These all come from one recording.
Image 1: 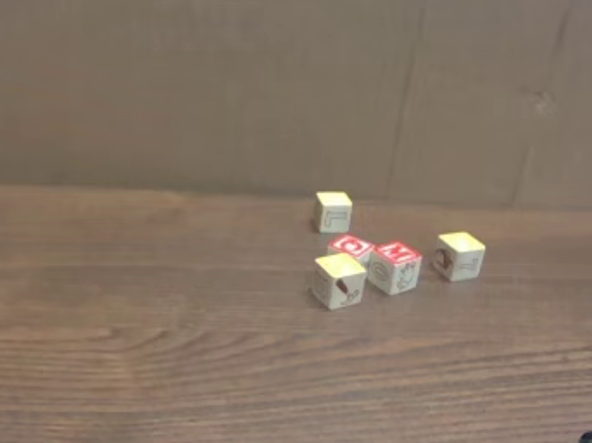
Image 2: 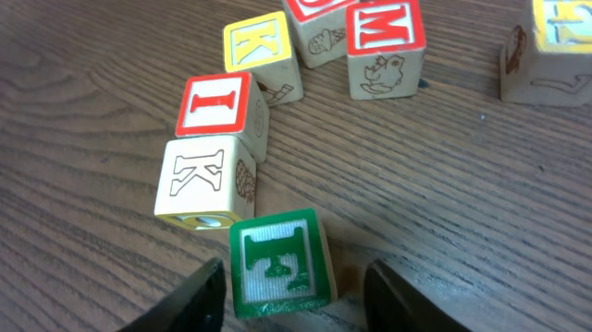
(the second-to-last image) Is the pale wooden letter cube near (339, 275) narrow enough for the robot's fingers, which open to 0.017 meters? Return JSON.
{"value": false}
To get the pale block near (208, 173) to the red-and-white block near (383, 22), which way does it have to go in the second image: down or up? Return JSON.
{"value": "up"}
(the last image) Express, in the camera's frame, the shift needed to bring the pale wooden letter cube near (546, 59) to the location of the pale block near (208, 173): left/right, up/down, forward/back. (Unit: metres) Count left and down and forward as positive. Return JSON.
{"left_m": 0.122, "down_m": 0.041, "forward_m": 0.003}
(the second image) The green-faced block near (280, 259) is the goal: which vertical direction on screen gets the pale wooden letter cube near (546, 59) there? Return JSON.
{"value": "down"}
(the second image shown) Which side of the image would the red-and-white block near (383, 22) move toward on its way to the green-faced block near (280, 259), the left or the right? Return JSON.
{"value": "left"}
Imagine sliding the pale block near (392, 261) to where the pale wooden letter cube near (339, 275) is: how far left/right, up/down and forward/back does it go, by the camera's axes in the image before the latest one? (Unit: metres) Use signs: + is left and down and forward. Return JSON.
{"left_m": 0.046, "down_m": 0.011, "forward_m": -0.023}
